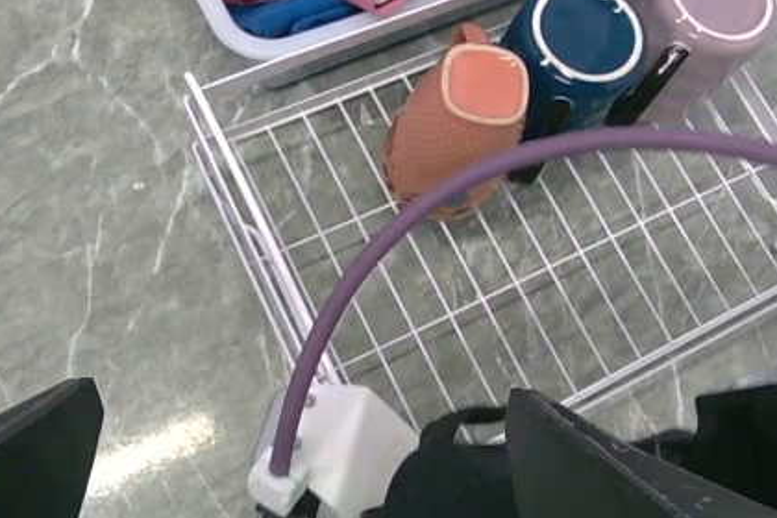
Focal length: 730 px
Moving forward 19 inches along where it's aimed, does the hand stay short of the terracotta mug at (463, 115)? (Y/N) N
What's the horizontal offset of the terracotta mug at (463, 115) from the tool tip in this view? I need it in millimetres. right by 75 millimetres
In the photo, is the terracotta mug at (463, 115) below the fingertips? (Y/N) N
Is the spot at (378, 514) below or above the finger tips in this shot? below
